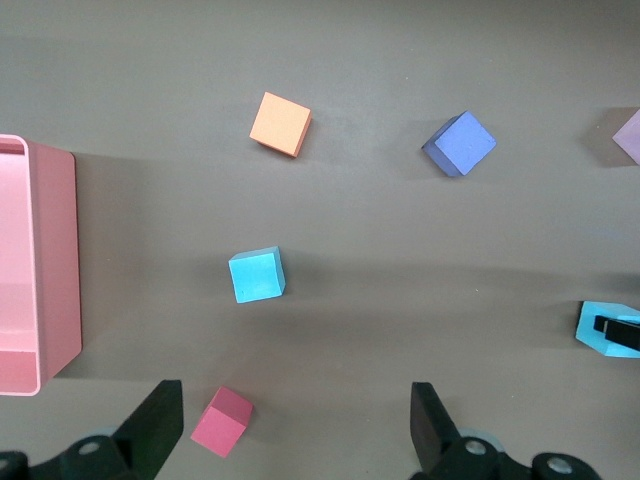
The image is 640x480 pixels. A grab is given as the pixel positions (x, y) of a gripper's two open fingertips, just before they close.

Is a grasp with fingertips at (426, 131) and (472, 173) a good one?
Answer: Yes

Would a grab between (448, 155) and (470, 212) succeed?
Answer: No

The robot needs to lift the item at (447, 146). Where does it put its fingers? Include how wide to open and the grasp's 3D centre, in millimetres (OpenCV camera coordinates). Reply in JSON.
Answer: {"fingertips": [[427, 130], [473, 172]], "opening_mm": 87, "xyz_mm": [172, -125, 520]}

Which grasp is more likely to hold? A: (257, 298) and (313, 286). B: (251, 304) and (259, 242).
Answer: B

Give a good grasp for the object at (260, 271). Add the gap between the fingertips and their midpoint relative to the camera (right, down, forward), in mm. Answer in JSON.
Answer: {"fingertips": [[230, 278], [287, 267]], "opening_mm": 81, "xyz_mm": [-89, 40, 541]}

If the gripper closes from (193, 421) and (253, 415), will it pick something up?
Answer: Yes

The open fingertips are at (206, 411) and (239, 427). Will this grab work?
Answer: No

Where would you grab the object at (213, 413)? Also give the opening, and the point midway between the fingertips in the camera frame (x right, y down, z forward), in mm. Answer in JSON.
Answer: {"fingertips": [[199, 406], [246, 432]], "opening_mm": 81, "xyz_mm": [-149, 261, 574]}

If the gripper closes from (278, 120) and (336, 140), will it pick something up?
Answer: No

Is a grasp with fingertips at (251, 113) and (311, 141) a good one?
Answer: Yes

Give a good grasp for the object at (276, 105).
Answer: [[253, 115], [310, 139]]

